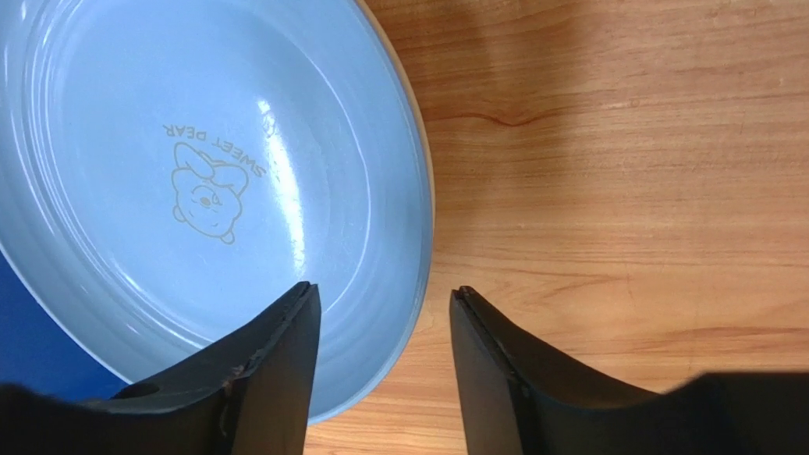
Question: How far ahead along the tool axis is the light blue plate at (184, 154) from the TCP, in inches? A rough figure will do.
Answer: 3 in

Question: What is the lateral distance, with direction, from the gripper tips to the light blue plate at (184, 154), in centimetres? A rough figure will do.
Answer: 8 cm to the left

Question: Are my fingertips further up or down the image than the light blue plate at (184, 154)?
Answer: down

